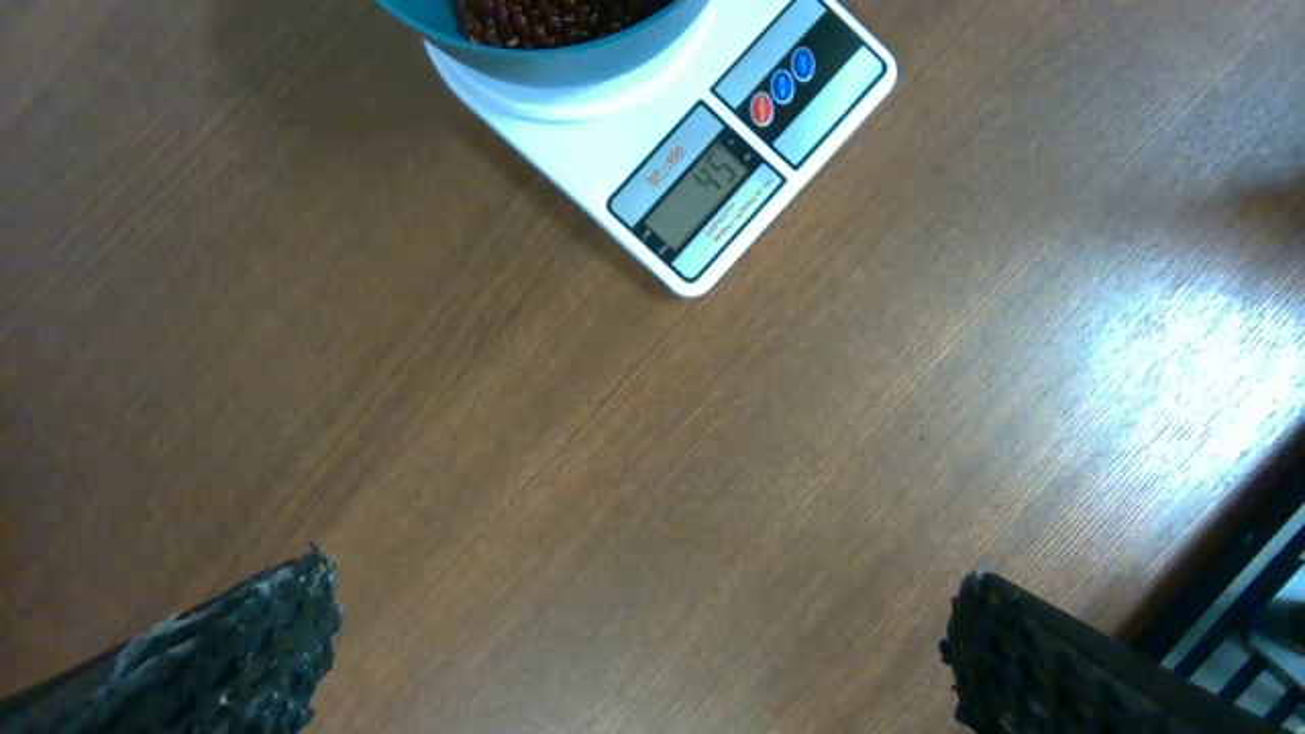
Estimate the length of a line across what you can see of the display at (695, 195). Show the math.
Physical size: about 5.1 cm
Edges: (659, 235), (733, 156)
Apparent size = sqrt((733 - 659)^2 + (235 - 156)^2) = 108 px
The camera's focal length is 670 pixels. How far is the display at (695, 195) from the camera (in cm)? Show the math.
Distance from the camera = focal length * physical size / apparent size = 670 * 5.1 / 108 = 31.6 cm
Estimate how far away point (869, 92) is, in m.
0.313
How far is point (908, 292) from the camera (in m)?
0.321
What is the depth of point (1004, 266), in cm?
32.0
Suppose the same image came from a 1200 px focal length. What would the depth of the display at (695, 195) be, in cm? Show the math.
Distance from the camera = focal length * physical size / apparent size = 1200 * 5.1 / 108 = 56.7 cm
